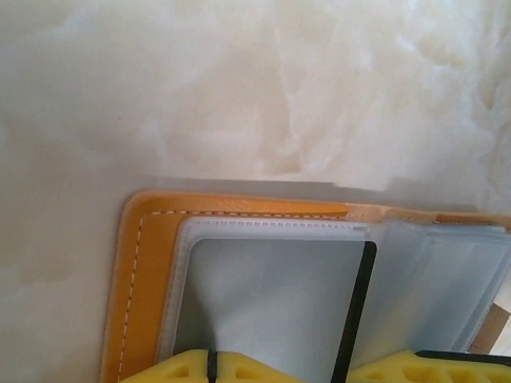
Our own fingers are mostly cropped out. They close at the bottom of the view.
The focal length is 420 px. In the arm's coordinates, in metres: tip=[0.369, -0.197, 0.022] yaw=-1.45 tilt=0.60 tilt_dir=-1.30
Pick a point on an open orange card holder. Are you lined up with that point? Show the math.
Open orange card holder: pixel (137, 293)
Where the gripper would land if lowered straight down: (194, 354)
Offset right in the image ≈ -0.014 m
Offset up in the image ≈ 0.023 m
Image right, in the arm's axes = (cos(yaw), sin(yaw)) = (cos(-1.45), sin(-1.45)) = (0.121, -0.993)
Image up, in the arm's axes = (-sin(yaw), cos(yaw)) = (0.993, 0.121)
Move = offset right · image right + offset up · image up = -0.014 · (0.121, -0.993) + 0.023 · (0.993, 0.121) = (0.021, 0.017) m
Goal = tip + move = (0.369, -0.197) + (0.021, 0.017) = (0.390, -0.180) m
Length of the move = √(0.021² + 0.017²) = 0.027 m
Lined up (within 0.02 m)? 0.027 ≥ 0.02, so no
